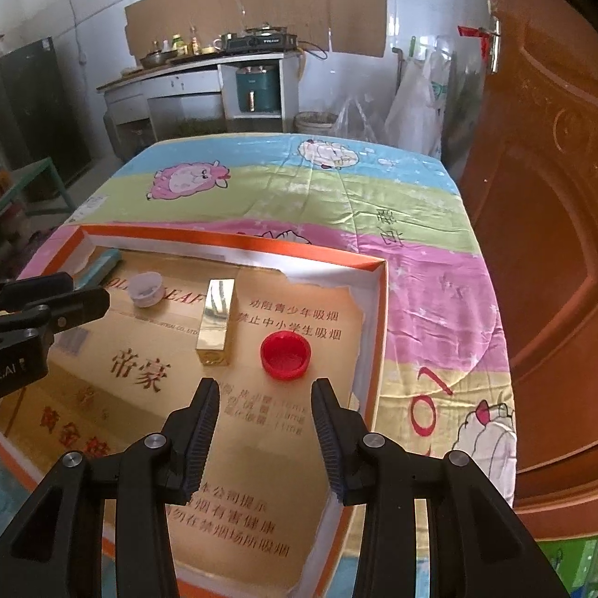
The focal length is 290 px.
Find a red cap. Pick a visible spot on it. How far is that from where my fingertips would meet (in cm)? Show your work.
Where the fingertips would meet: pixel (270, 390), depth ≈ 12.9 cm
Red cap: pixel (284, 350), depth ≈ 18.1 cm
Ahead = object depth − fingertip depth = 18.1 − 12.9 = 5.2 cm
Right of the fingertips ≈ 1.0 cm
Down from the fingertips ≈ -1.2 cm
Total distance = √(ahead² + right² + down²) = √(5.2² + 1.0² + (-1.2)²) = 5.4 cm
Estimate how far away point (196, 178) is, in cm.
34.8
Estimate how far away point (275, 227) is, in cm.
26.5
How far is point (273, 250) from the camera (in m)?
0.212
